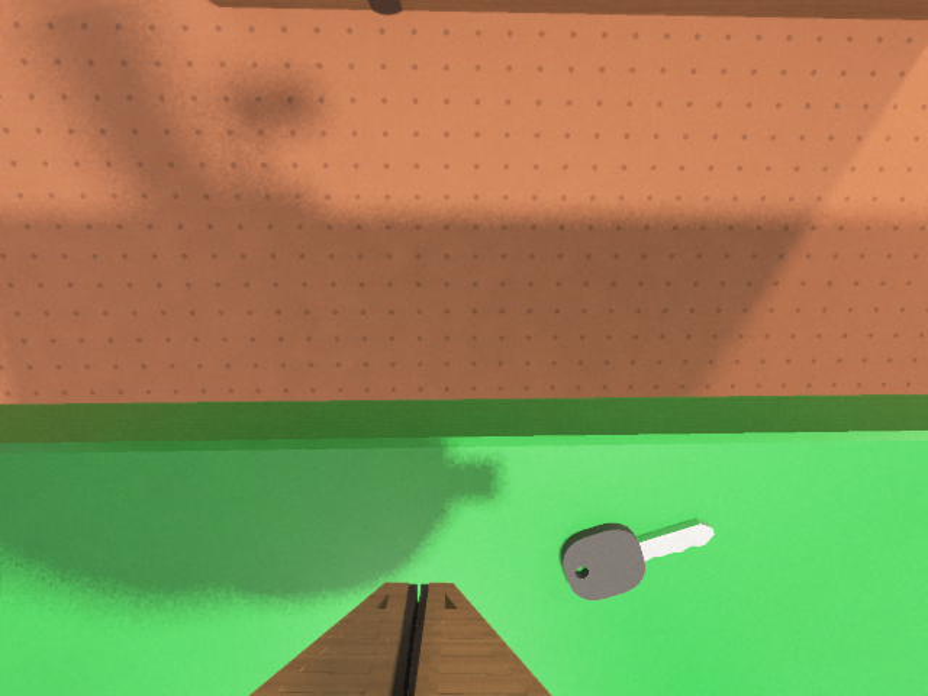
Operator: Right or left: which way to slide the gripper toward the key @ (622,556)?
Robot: right
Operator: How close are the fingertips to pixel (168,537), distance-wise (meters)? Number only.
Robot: 0.089
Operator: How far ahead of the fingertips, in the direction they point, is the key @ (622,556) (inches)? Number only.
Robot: 2.0
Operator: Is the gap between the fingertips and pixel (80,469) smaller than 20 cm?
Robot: Yes.
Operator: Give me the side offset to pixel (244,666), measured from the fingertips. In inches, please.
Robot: 2.3 to the left
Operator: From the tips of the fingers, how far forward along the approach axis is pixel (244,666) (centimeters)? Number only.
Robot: 4.7
